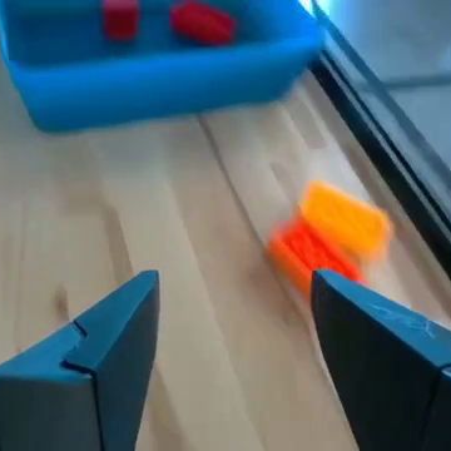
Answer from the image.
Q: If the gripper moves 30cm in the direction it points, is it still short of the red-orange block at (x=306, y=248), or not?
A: no
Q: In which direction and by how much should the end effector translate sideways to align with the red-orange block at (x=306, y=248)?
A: It comes to 0.057m right.
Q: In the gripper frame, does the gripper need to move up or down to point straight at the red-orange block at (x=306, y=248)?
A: The gripper should go down.
